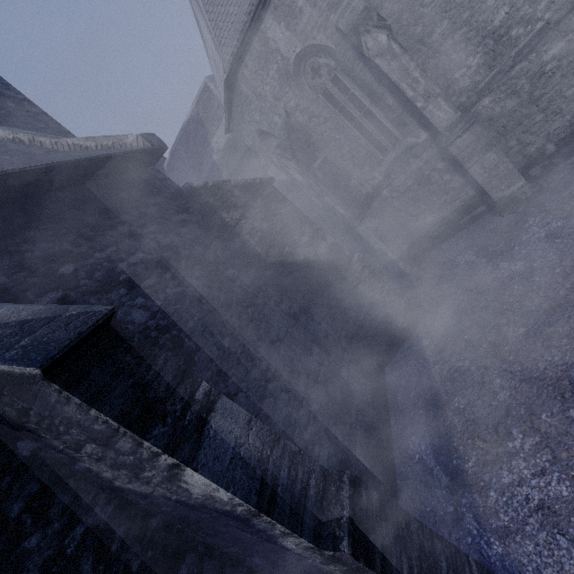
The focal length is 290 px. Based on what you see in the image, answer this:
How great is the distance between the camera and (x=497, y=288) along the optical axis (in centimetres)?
571

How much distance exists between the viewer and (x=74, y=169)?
404cm

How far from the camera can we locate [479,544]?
341 centimetres

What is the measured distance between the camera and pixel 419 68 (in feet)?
19.4

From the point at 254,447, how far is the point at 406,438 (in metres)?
3.92

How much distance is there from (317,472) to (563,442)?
3.09 metres

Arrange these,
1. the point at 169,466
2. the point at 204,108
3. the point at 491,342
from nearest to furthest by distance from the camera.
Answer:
the point at 169,466 < the point at 491,342 < the point at 204,108

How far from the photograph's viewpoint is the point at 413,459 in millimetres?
4789

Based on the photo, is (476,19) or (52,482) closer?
(52,482)

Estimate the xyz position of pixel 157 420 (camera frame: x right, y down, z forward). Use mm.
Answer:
(-932, 958, 2064)

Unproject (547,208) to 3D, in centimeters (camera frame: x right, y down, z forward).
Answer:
(545, -164, 601)

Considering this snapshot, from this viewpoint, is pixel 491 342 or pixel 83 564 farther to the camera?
pixel 491 342

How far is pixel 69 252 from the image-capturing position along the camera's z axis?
3656mm

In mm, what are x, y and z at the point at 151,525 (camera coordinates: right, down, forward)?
(-1195, 2094, 2523)

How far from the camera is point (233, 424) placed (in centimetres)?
241

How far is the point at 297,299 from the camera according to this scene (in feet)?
20.9

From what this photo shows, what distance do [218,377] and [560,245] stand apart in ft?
20.7

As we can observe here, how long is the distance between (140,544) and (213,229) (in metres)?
4.83

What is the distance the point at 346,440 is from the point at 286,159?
6.94 m

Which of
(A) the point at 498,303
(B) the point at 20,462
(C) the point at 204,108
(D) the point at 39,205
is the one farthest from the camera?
(C) the point at 204,108

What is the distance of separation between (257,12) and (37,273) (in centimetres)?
780

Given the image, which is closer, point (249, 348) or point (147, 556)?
point (147, 556)

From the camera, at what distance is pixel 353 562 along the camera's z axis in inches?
86.8
